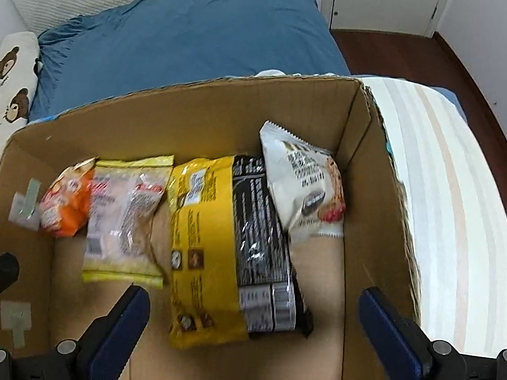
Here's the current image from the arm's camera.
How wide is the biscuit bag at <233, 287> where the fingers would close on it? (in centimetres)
8.7 centimeters
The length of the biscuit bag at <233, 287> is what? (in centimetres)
14.4 centimeters
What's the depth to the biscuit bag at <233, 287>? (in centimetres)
18.5 centimeters
